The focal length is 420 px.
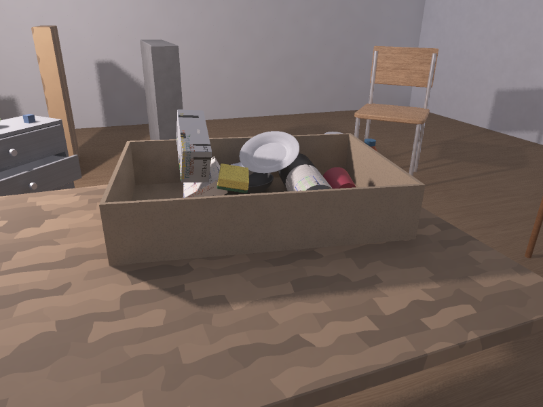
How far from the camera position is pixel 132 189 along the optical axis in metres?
1.030

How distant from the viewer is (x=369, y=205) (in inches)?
31.58

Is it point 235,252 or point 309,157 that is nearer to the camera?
point 235,252

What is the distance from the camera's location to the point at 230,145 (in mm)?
1104

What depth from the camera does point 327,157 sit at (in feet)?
3.846

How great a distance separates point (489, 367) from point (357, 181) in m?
0.780

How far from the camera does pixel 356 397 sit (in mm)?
1218

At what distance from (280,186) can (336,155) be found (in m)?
0.199

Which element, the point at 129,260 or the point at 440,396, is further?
the point at 440,396

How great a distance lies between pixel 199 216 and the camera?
742 millimetres

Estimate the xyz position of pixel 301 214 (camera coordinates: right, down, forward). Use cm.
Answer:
(5.5, 2.1, 78.1)

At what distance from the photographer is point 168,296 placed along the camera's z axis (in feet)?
2.189

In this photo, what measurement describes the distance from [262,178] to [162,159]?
26.5cm

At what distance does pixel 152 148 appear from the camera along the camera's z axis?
1.068 m

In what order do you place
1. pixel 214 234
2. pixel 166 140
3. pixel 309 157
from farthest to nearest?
pixel 309 157 → pixel 166 140 → pixel 214 234

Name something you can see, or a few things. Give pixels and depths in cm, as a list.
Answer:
- box (193, 146): 88.7 cm
- plate (269, 152): 102.3 cm
- sponge (233, 178): 87.1 cm

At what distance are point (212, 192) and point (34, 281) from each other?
1.286 ft

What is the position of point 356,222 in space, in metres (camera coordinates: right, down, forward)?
(0.165, 0.036, 0.811)
